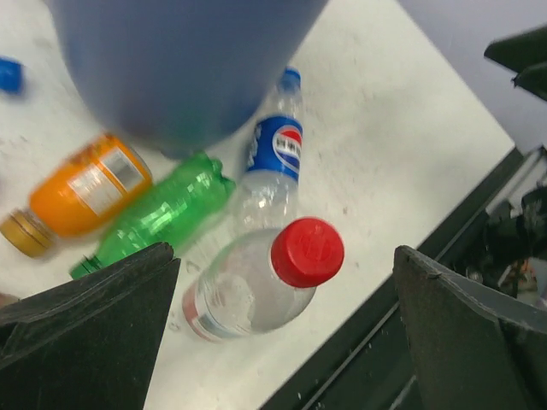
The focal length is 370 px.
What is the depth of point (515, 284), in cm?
55.2
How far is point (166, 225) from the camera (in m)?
0.329
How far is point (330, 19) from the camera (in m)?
0.614
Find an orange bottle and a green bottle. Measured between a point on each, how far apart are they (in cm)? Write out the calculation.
Orange bottle: at (102, 178), depth ~ 30.6 cm
Green bottle: at (165, 215), depth ~ 32.9 cm
Offset across the image ~ 5.4 cm
Depth offset = 32.9 - 30.6 = 2.3 cm
Total distance = sqrt(offset across the image**2 + depth offset**2) = sqrt(5.4**2 + 2.3**2) = 5.9 cm
